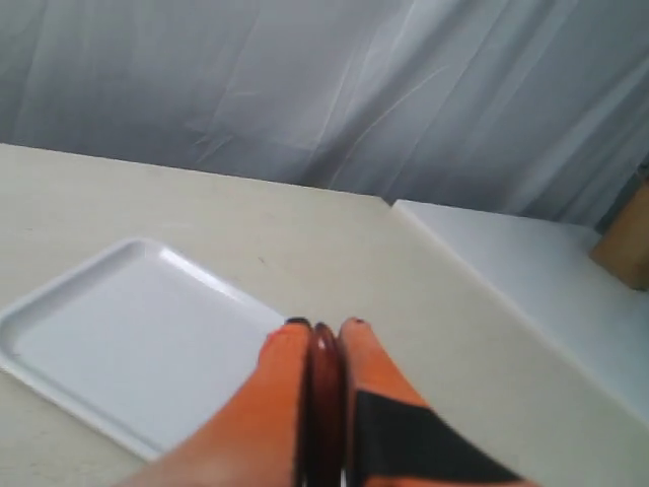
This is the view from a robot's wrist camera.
<question>The surface at x=325, y=386 is how far from the surface at x=542, y=86?
a: 84.6 centimetres
b: 130.4 centimetres</question>
<answer>b</answer>
<question>What's the distance to the surface at x=162, y=199 from the camera position?
a: 119.4 centimetres
b: 80.9 centimetres
c: 54.8 centimetres</question>
<answer>c</answer>
<question>Between the surface at x=241, y=80 and the surface at x=542, y=86, how much farther out is the latter?
a: 72.5 centimetres
b: 49.5 centimetres</question>
<answer>b</answer>
<question>If you measured straight from the surface at x=615, y=198 to the surface at x=198, y=54 with a ruler, what would you get?
a: 341.6 centimetres
b: 195.5 centimetres
c: 596.9 centimetres</question>
<answer>b</answer>
<question>From the camera, how far is the surface at x=615, y=198?
a: 119.0 centimetres
b: 206.5 centimetres
c: 622.3 centimetres
d: 358.5 centimetres</question>
<answer>b</answer>
<question>Camera-to-surface at x=363, y=310 range?
a: 109.4 centimetres
b: 56.6 centimetres</question>
<answer>b</answer>
<question>Between the surface at x=363, y=310 and the surface at x=162, y=199, how far is it?
a: 6.7 centimetres
b: 25.5 centimetres
c: 13.1 centimetres</question>
<answer>b</answer>
